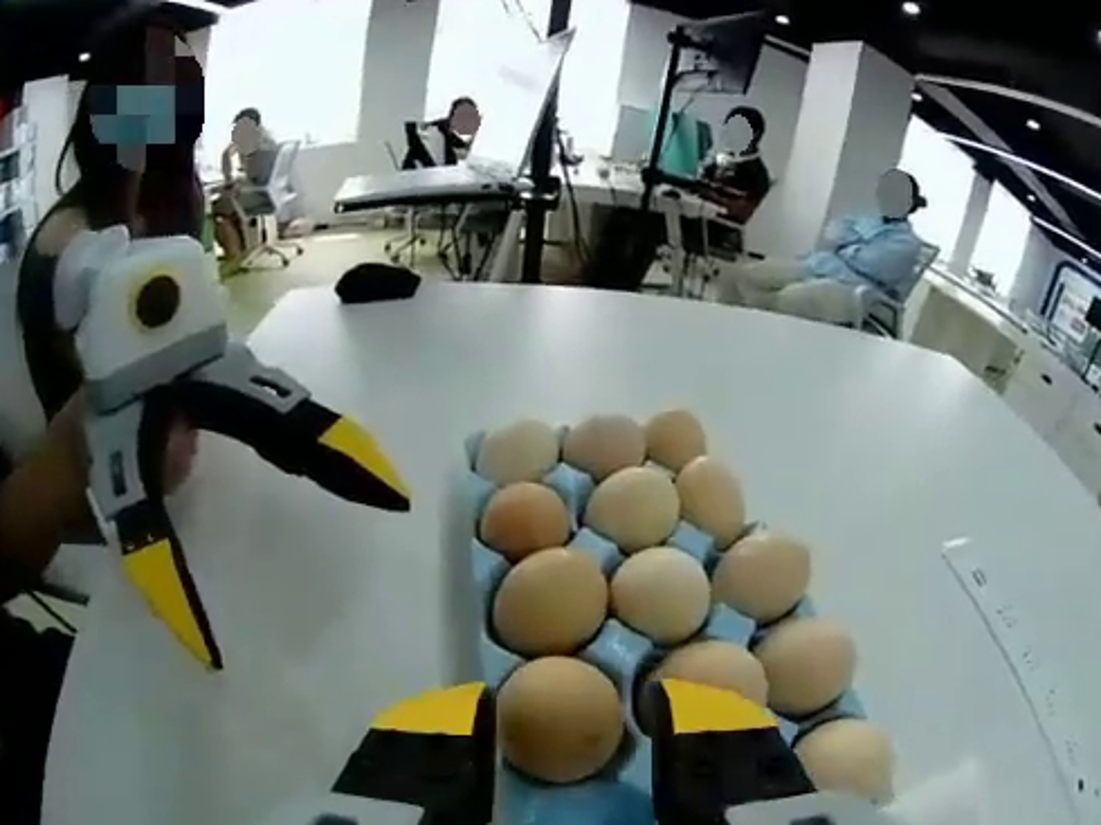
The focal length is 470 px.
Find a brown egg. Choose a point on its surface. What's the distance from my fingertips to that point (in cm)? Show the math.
Where the fingertips would meet: pixel (611, 657), depth ~ 12.8 cm
Brown egg: pixel (661, 594), depth ~ 17.0 cm
Forward = object depth - fingertip depth = 17.0 - 12.8 = 4.2 cm
Right of the fingertips ~ 2.2 cm
Down from the fingertips ~ -0.7 cm
Total distance = sqrt(forward**2 + right**2 + down**2) = sqrt(4.2**2 + 2.2**2 + (-0.7)**2) = 4.8 cm
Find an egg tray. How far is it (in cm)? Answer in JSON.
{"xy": [625, 655], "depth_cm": 16.0}
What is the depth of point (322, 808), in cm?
4.6
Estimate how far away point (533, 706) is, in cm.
12.7
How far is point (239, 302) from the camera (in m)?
2.29
